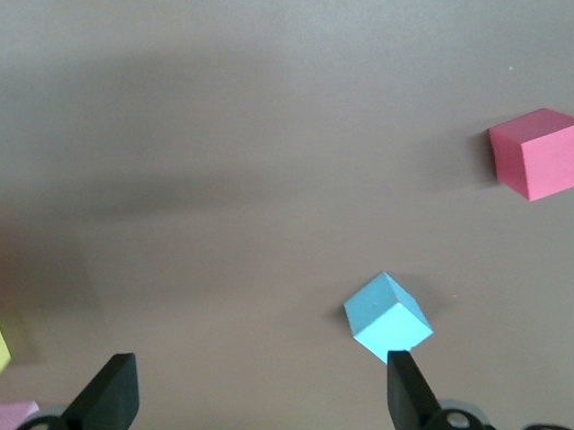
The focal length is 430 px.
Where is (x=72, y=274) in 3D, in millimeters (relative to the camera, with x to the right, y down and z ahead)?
(-228, 63, 455)

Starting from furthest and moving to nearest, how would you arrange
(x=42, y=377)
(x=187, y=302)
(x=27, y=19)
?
(x=42, y=377) > (x=187, y=302) > (x=27, y=19)

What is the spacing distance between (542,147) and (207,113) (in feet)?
0.99

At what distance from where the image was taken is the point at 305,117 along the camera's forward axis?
1.317 feet

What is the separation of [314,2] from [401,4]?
0.08m

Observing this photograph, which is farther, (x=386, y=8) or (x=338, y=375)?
(x=338, y=375)

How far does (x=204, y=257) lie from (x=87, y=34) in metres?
0.24

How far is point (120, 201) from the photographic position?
424 mm

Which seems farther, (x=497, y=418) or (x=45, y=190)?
(x=497, y=418)

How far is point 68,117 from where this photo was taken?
0.39 metres

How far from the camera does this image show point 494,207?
0.46 metres

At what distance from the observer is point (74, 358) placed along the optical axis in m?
0.50

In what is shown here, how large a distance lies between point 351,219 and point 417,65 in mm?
166

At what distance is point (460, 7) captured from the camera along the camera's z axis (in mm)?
369

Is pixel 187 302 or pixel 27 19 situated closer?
pixel 27 19

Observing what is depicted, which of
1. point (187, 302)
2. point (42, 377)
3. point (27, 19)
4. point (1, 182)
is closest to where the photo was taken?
point (27, 19)

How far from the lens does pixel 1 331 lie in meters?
0.48

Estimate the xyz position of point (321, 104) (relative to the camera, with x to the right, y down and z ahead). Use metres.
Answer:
(0.032, -0.104, 0.397)

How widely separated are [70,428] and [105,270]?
1.214 ft

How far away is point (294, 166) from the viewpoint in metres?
0.42

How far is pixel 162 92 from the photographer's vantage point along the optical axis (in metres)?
0.38

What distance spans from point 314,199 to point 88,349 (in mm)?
316

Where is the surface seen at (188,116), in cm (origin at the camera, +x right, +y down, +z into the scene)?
(-9.2, -9.2, 39.4)
